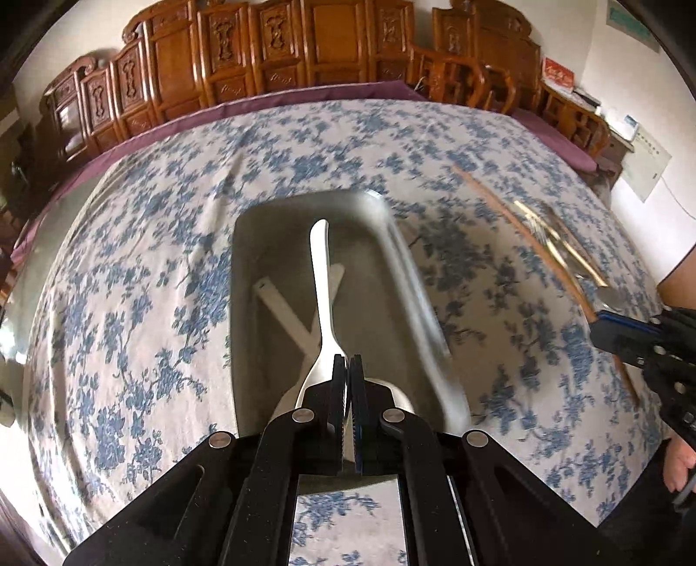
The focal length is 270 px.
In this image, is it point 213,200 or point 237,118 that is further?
point 237,118

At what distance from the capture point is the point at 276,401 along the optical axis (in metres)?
0.177

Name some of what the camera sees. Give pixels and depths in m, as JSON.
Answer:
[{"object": "metal fork", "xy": [537, 230], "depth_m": 0.276}]

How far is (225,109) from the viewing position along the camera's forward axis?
29.96 inches

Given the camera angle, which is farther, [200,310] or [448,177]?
[448,177]

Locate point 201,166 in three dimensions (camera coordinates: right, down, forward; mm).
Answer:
(-230, -204, 339)

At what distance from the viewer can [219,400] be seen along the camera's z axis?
0.175 metres

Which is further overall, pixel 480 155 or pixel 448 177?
pixel 480 155

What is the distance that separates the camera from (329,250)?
0.798 ft

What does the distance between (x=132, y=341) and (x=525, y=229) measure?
17.95 inches

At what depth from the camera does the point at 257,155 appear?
345mm

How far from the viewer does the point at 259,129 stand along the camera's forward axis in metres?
0.397

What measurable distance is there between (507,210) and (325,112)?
1.237ft

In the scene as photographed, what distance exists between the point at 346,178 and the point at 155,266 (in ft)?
0.812

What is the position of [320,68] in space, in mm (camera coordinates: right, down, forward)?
(-113, -959, 820)

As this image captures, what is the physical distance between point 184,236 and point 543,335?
391 millimetres

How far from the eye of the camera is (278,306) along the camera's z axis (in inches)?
8.42

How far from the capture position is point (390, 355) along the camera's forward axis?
0.646 feet
